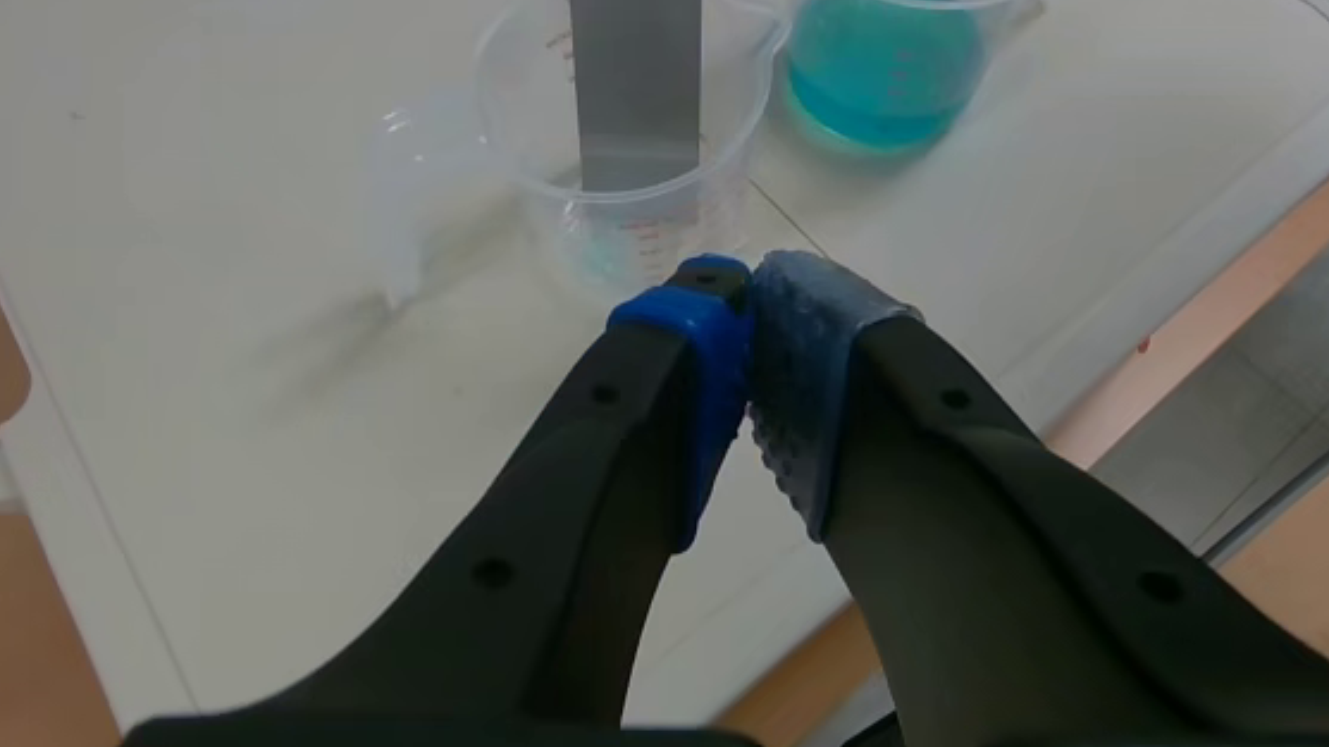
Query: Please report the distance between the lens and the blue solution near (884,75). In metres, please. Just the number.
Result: 0.346
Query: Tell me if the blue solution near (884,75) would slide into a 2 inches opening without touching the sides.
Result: No.
